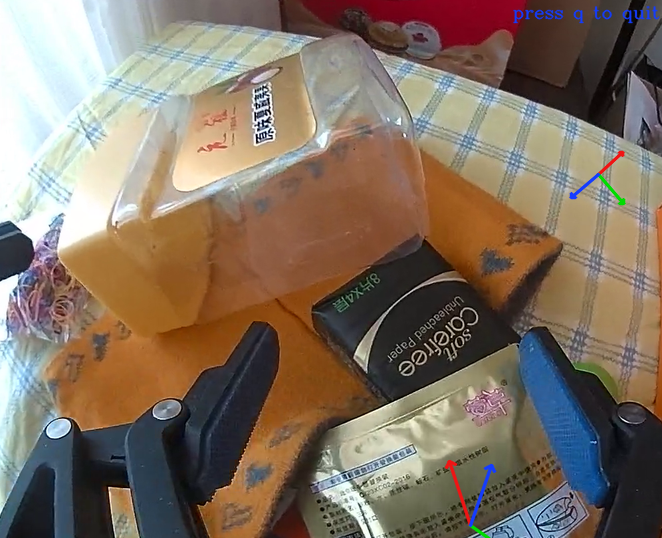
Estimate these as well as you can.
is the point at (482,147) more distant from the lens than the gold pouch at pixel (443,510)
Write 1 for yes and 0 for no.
1

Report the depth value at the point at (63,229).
12.3cm

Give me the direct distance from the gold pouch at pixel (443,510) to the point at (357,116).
11.8cm

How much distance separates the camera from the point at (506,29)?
37.2cm

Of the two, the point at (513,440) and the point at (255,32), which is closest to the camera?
the point at (513,440)

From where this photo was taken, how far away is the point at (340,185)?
11.4cm

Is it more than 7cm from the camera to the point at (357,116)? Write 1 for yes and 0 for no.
1

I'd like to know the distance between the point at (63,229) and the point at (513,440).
16.3cm

